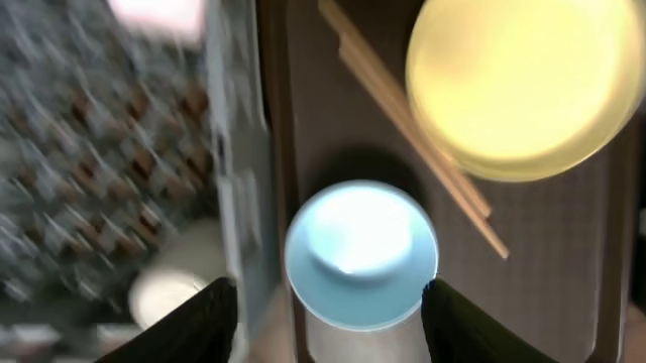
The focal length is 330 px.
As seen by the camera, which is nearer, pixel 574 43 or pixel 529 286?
pixel 574 43

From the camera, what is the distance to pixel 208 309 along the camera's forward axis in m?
0.075

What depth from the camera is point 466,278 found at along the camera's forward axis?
305 mm

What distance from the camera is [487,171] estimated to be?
286 mm

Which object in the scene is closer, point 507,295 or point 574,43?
point 574,43

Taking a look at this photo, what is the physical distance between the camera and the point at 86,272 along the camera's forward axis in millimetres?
313

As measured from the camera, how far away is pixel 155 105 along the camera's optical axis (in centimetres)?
29.2

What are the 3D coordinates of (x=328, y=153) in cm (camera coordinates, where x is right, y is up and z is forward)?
(0.3, 2.6, 29.7)

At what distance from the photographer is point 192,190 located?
30.4cm

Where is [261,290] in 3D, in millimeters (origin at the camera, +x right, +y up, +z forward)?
(-50, -86, 259)

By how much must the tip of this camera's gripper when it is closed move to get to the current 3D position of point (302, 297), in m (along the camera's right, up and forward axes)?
(-0.018, -0.061, 0.173)

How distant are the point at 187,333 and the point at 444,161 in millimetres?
267

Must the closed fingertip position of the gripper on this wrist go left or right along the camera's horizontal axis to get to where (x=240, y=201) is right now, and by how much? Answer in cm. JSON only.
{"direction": "left", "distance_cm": 5.9}

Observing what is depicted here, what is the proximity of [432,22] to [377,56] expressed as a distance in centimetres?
5.3

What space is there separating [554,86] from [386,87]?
0.471 feet

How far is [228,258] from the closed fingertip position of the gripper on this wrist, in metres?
0.134

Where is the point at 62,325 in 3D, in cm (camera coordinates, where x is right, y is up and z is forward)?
(-22.2, -12.1, 27.3)

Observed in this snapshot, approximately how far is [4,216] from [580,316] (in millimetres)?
551

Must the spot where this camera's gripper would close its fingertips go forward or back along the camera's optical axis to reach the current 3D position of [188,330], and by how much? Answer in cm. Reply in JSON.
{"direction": "back", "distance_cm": 3.1}

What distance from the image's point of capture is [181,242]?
0.254 metres

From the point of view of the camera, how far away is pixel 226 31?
0.716 ft

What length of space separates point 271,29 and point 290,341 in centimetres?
29.1

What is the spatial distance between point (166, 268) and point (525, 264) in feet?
0.995

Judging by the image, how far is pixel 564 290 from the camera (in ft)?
0.987
